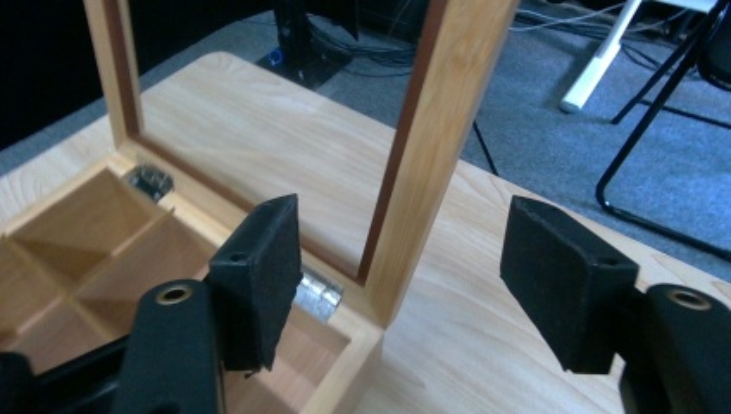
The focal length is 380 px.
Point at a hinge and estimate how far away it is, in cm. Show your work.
Position in the image: (319, 290)
Endpoints: (305, 309), (324, 280)
Span in pixels = √((324 - 305)² + (309 - 280)²) = 35 px
True span ≈ 1.8 cm
Depth = focal length × true span / span in pixels = 380 × 1.8 / 35 = 19.5 cm
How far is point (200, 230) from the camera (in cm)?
22.4
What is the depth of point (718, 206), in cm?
104.4
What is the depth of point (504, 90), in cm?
135.7
